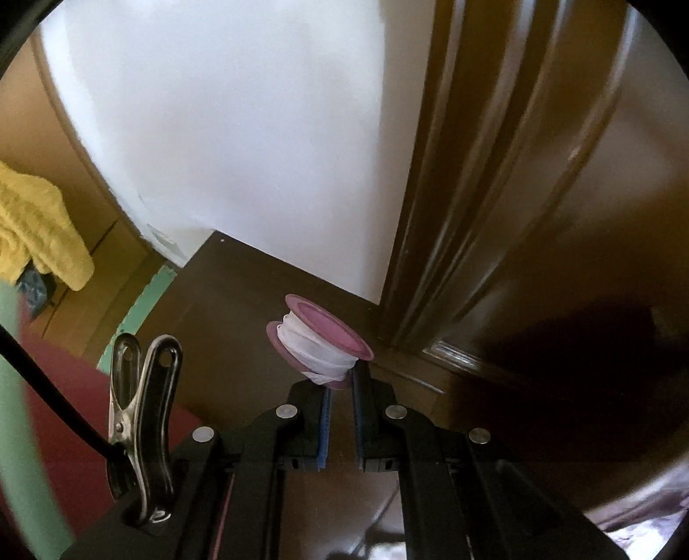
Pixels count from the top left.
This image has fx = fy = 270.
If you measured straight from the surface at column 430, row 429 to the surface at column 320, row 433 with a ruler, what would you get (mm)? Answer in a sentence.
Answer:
It's about 34 millimeters.
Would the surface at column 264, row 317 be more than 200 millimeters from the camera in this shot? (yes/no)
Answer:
Yes
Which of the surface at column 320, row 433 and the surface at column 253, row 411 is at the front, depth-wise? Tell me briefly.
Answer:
The surface at column 320, row 433, it seems.
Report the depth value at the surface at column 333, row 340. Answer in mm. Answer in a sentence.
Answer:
Its depth is about 106 millimeters.
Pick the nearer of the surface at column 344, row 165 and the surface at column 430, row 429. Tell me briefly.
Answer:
the surface at column 430, row 429
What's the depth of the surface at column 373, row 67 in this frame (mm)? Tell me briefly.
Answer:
117 millimeters.
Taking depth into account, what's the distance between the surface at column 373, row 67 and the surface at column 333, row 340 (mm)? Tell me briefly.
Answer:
Roughly 145 millimeters.
